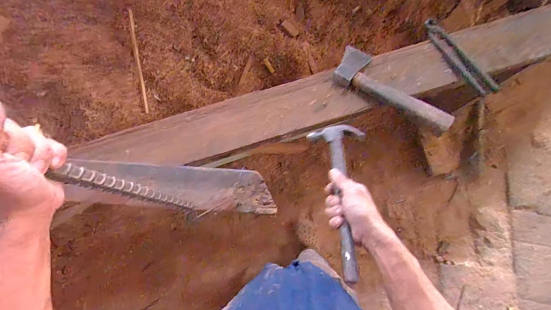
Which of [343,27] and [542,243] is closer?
[343,27]

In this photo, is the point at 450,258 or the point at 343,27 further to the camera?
the point at 450,258

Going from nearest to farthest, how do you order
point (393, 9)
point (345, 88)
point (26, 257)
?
point (26, 257), point (345, 88), point (393, 9)

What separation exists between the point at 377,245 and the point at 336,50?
85.4 centimetres

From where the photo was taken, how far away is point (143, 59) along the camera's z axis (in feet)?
3.110

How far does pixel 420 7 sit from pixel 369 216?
69.1 centimetres

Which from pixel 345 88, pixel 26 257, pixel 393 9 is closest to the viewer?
pixel 26 257

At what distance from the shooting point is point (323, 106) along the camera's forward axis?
26.60 inches

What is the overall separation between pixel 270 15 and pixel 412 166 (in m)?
0.932

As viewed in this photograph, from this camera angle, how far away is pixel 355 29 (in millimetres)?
1053

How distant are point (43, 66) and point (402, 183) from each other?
1.542m

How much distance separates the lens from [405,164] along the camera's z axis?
131.5 centimetres

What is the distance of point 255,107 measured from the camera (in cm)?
67.0

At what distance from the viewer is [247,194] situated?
0.578 metres

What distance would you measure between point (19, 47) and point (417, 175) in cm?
166.1

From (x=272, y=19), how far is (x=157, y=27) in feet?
1.358

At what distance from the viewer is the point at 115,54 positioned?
981mm

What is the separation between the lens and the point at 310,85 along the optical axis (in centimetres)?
67.9

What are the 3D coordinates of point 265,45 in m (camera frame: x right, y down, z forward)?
(-0.037, -0.406, 1.007)

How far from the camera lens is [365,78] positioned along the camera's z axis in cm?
64.0

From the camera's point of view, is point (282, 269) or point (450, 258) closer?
point (282, 269)

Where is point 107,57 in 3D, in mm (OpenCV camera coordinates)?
(-607, -353, 981)

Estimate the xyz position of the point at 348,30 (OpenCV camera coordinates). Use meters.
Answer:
(0.287, -0.489, 1.059)
